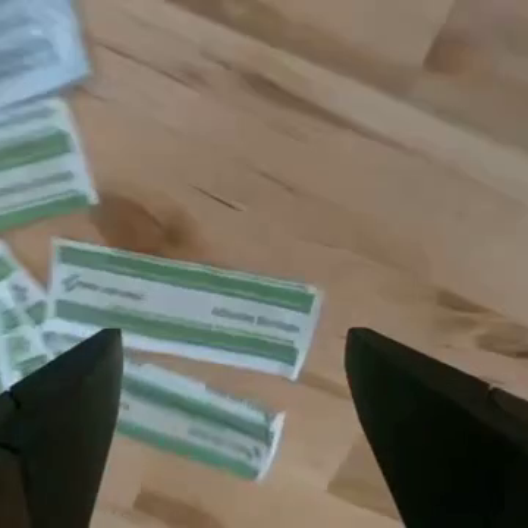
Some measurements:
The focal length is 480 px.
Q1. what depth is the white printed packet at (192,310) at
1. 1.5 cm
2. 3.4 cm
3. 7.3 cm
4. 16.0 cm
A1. 4. 16.0 cm

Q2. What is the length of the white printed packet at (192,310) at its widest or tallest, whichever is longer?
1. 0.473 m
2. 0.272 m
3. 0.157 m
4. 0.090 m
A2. 4. 0.090 m

